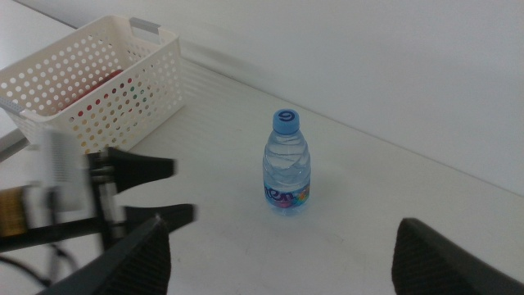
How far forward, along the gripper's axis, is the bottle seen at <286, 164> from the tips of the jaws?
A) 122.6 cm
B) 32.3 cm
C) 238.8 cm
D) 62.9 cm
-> B) 32.3 cm
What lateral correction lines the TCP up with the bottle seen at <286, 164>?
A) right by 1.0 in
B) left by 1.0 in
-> A) right by 1.0 in
